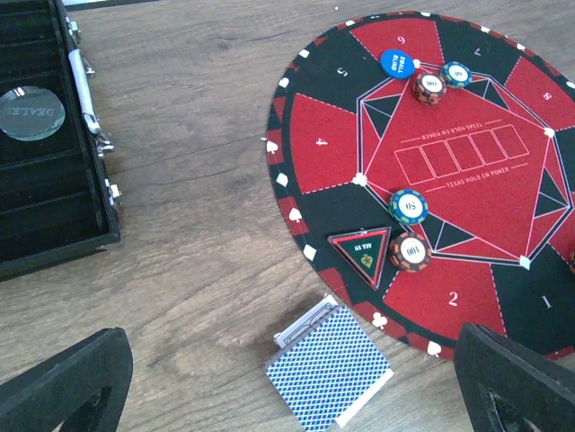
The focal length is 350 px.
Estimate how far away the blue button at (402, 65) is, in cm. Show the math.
Physical span ≈ 5.0 cm
Edges: (380, 58), (415, 70)
Span in the image = √((415 - 380)² + (70 - 58)²) = 37 px
Depth = focal length × physical span / span in the image = 350 × 5.0 / 37 = 47.3 cm
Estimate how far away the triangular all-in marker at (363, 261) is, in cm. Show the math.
Physical span ≈ 5.3 cm
Edges: (358, 231), (367, 283)
Span in the image = √((367 - 358)² + (283 - 231)²) = 53 px
Depth = focal length × physical span / span in the image = 350 × 5.3 / 53 = 35.0 cm
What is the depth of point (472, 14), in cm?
54.1
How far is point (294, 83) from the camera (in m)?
0.43
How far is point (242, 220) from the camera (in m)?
0.36
